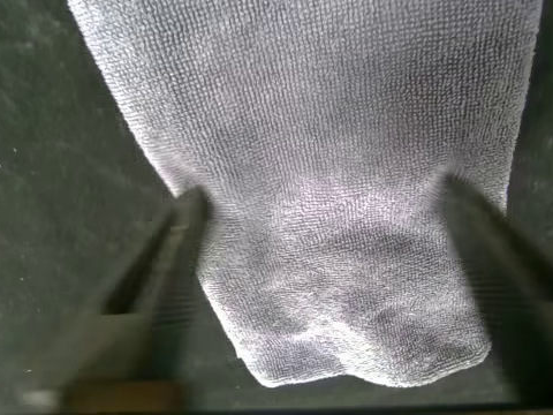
between point (59, 151) and point (468, 103) which is further from camera
=> point (59, 151)
is point (168, 30) behind the grey cloth at pixel (333, 173) depth-wise
(Y/N)
=> N
How much distance separates the camera from point (319, 315)?
=> about 14.3 cm
From where this photo was taken, how far away is point (411, 183)?
=> about 11.3 cm
In this picture, how far from the camera is point (142, 273)?
=> about 8.7 cm
Estimate the distance that separates point (59, 151) and the grey cloth at pixel (333, 173).
=> about 9.1 cm
